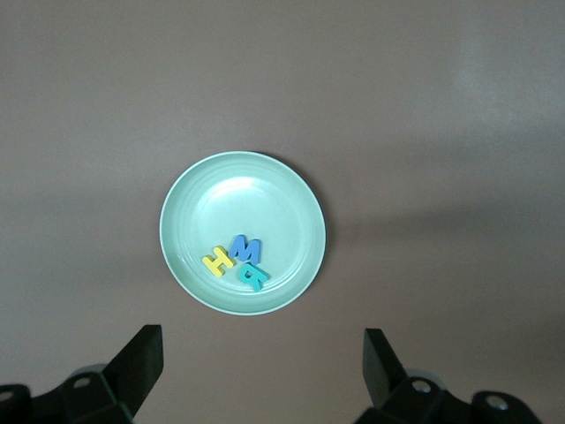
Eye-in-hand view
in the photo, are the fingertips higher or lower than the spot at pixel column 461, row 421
higher
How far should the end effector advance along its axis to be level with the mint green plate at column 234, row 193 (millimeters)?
262 millimeters
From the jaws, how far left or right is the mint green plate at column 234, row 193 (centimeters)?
left: 5.2 centimeters
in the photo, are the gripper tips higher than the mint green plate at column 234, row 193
no
